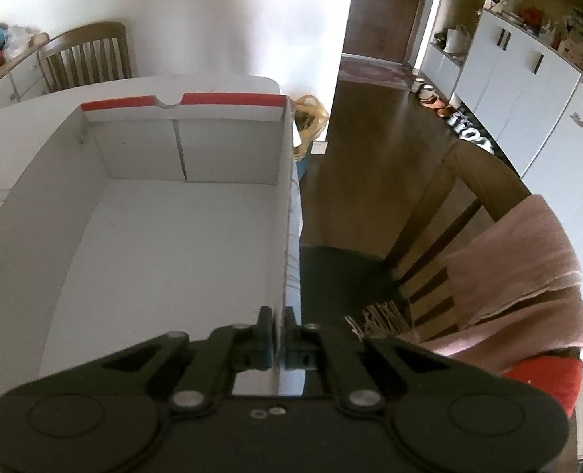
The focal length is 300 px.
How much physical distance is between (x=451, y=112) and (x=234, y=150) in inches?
92.52

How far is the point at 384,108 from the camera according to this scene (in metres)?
1.97

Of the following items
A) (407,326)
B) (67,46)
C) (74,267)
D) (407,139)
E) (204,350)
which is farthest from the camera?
(407,139)

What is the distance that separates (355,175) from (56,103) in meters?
1.32

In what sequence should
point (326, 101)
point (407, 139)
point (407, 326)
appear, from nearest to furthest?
1. point (407, 326)
2. point (326, 101)
3. point (407, 139)

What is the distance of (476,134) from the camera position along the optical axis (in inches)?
69.05

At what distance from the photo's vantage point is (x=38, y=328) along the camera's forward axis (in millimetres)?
173

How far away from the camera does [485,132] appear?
1716 millimetres

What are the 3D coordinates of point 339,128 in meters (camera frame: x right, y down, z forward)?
(0.290, -0.651, 1.723)

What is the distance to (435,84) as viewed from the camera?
2211 millimetres

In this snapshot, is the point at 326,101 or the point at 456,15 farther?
the point at 456,15

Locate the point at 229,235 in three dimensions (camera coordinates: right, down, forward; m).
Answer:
(-0.057, -0.001, 0.274)

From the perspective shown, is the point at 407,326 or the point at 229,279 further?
the point at 407,326

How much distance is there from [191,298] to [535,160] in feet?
6.10

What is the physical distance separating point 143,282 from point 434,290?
523 millimetres

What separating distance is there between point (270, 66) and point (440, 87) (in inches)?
71.45

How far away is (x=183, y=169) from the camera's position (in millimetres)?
279

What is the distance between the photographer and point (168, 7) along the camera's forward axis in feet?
2.71

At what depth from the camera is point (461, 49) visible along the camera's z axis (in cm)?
186.3

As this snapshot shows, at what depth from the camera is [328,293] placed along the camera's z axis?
0.62 m

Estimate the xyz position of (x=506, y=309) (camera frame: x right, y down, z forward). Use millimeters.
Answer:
(287, 96, 317)

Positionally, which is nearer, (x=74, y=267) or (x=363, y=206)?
(x=74, y=267)

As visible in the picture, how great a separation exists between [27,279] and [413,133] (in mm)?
2080
